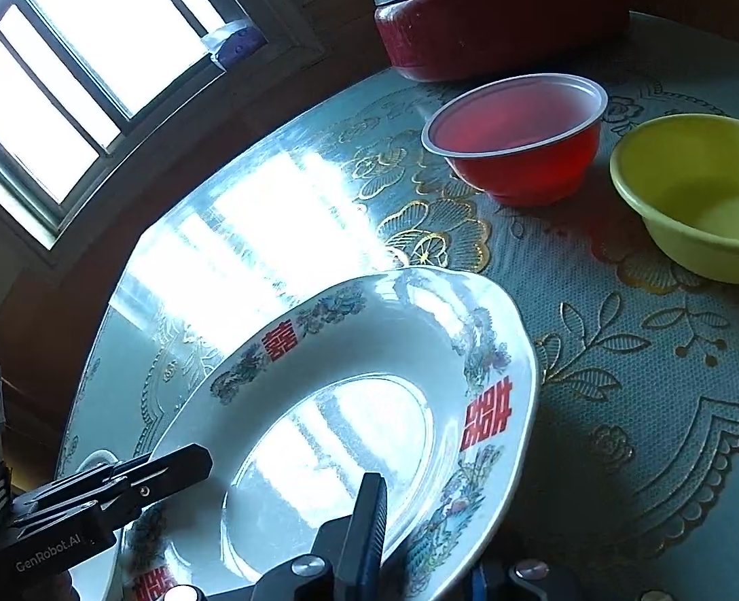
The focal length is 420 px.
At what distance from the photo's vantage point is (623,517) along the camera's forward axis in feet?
0.38

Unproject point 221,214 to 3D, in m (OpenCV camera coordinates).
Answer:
(-0.204, -0.124, 0.548)

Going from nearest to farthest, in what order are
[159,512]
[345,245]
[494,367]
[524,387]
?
[524,387] → [494,367] → [159,512] → [345,245]

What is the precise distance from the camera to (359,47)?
113.4 cm

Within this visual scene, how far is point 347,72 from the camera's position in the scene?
1181mm

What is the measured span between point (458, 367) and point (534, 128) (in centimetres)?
21.6

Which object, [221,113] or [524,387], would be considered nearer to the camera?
[524,387]

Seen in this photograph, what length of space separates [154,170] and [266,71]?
501 millimetres

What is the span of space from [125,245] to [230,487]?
5.097 ft

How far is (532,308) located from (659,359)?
0.07 meters

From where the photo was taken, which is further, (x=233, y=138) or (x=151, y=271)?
(x=233, y=138)

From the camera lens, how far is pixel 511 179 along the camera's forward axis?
227 millimetres

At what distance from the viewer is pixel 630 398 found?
14.3 cm

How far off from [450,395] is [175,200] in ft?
4.84

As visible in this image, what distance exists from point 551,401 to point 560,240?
0.330ft

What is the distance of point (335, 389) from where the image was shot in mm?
193

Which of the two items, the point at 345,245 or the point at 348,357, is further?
the point at 345,245

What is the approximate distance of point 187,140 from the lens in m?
1.24

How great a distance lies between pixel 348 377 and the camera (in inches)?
7.54

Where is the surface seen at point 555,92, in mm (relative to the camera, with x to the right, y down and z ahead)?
(122, -152, 248)

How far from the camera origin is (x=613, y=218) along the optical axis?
0.21 meters

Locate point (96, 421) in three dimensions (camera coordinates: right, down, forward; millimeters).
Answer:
(-321, 120, 395)

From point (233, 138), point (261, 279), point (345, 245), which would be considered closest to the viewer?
point (345, 245)
